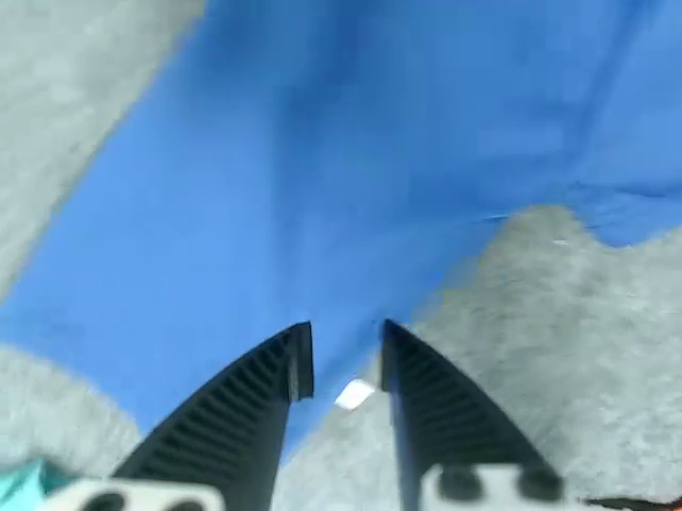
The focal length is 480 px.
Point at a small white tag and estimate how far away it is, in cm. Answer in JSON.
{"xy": [354, 395], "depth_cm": 23.2}
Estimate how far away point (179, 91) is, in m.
0.19
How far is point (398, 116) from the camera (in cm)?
19.0
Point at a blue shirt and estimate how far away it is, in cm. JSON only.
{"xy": [321, 171], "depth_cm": 19.7}
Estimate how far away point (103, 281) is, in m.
0.22
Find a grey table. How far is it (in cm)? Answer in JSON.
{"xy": [575, 309], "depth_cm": 21.4}
